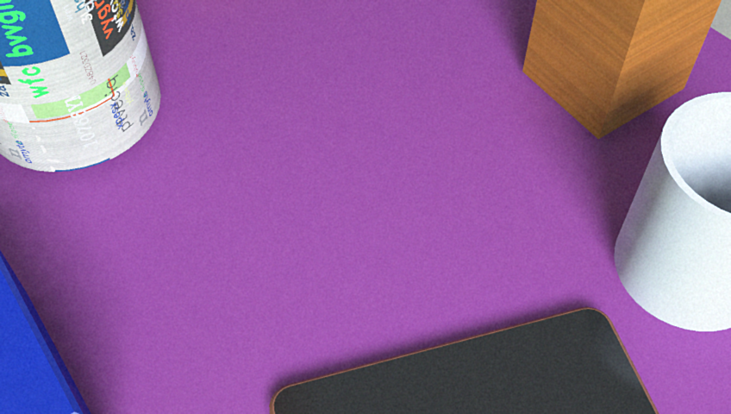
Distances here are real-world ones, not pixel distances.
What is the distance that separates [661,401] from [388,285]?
12.3cm

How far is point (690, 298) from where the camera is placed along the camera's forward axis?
1.148ft

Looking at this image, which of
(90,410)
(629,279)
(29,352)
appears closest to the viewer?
(29,352)

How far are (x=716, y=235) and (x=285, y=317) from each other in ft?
0.58

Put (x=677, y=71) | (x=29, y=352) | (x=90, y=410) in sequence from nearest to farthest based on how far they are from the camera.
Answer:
(x=29, y=352), (x=90, y=410), (x=677, y=71)

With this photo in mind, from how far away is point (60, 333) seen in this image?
0.37m

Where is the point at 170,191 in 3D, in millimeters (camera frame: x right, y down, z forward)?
(-93, -7, 411)

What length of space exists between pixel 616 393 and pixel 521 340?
4.2 cm

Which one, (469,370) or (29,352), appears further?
(469,370)

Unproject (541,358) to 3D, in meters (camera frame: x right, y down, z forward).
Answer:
(0.072, 0.062, 0.350)

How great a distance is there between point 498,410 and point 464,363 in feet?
0.08

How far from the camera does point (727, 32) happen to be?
1.77m

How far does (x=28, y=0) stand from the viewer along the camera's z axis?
0.33 metres

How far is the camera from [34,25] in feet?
1.12

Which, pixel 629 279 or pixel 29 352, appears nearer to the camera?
pixel 29 352

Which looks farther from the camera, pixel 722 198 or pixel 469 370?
pixel 722 198

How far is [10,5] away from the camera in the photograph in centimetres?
33.0

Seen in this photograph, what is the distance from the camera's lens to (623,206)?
0.41m

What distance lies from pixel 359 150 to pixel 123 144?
11.4cm

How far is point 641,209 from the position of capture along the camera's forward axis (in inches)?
13.76

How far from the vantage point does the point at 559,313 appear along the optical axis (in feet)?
1.19

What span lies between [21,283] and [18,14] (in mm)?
120

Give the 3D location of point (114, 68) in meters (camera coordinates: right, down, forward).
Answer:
(-0.112, -0.062, 0.382)
